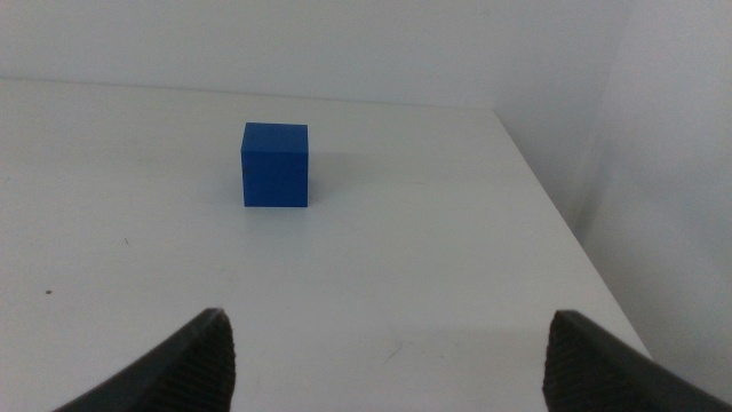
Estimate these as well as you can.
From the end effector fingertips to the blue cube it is 12.0 inches.
